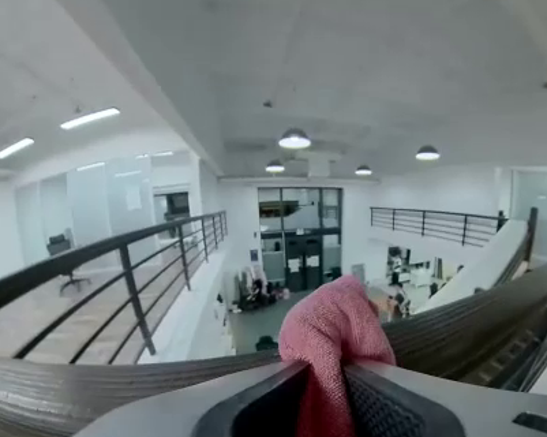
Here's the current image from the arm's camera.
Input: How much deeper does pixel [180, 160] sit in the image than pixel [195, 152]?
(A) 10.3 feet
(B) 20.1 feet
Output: (A) 10.3 feet
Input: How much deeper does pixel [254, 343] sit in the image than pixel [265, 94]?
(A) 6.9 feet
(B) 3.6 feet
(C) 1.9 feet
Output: (B) 3.6 feet
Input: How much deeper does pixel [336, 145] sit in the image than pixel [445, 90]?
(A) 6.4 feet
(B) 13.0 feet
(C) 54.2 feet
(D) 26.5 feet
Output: (B) 13.0 feet
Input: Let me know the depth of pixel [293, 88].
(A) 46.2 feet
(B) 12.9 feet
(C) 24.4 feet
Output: (B) 12.9 feet
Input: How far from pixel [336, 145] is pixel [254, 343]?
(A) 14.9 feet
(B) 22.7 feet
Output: (B) 22.7 feet
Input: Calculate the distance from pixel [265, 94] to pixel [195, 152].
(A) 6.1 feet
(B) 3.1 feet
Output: (A) 6.1 feet
